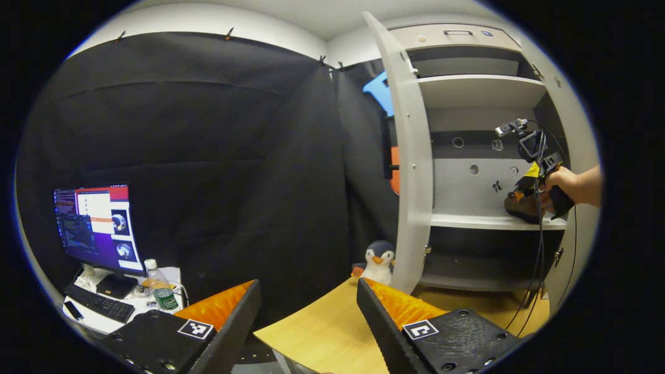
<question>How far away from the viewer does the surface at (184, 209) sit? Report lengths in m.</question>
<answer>~0.543 meters.</answer>
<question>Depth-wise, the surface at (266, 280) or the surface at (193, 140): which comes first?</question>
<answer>The surface at (193, 140).</answer>
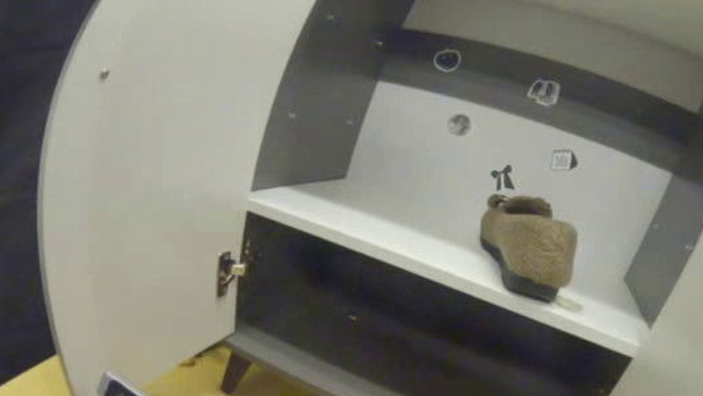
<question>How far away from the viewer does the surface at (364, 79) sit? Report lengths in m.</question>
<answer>~0.667 meters.</answer>
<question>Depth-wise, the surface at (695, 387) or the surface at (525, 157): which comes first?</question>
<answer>The surface at (695, 387).</answer>
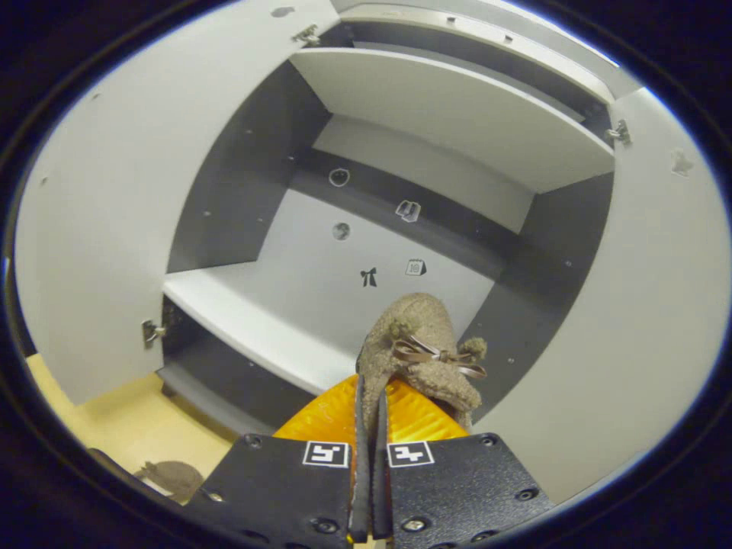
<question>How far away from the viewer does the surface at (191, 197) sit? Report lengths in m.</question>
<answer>~0.258 meters.</answer>
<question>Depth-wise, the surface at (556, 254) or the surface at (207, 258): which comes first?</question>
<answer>The surface at (556, 254).</answer>
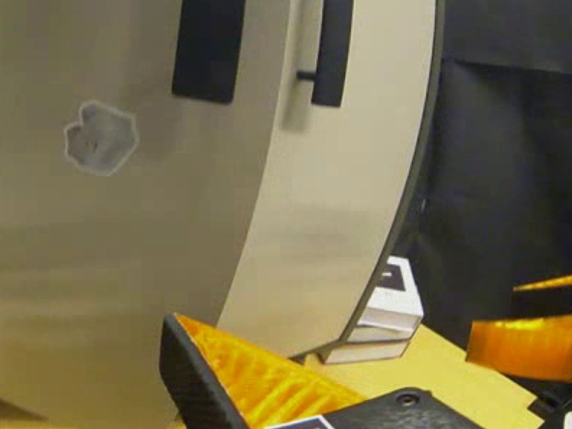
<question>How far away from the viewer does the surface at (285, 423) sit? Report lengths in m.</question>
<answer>~0.097 meters.</answer>
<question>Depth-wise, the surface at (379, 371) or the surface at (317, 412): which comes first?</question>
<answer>The surface at (317, 412).</answer>
